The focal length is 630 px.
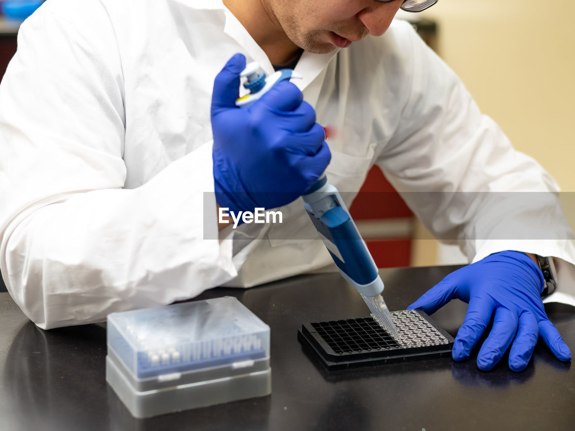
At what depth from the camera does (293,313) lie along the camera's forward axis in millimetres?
1077

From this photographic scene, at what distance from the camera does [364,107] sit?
4.66 ft

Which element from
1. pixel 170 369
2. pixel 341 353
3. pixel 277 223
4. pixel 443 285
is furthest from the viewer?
pixel 277 223

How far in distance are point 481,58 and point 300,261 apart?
130 centimetres

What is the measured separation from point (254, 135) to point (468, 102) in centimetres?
91

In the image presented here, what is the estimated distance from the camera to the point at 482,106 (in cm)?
229

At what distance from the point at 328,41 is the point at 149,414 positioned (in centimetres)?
76

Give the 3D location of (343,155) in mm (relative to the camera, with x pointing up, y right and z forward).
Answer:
(136, 127, 1411)

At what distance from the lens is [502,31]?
212 centimetres

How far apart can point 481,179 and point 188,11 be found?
30.9 inches

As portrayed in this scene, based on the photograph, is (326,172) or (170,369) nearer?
(170,369)

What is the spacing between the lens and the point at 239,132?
84 centimetres

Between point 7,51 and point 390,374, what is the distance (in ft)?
9.58

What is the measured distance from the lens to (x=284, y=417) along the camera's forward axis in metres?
0.75

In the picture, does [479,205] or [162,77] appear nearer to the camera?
[162,77]

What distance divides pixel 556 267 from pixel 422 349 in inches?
20.5

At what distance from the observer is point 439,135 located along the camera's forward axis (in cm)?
154

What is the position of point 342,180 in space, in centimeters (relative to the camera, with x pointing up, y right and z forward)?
(8, 13, 144)

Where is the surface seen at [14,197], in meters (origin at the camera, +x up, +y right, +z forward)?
(0.03, -0.43, 1.00)

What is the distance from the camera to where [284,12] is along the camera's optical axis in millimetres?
1185

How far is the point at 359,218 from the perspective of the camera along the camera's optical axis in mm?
2771

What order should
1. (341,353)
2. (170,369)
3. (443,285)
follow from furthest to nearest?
(443,285), (341,353), (170,369)
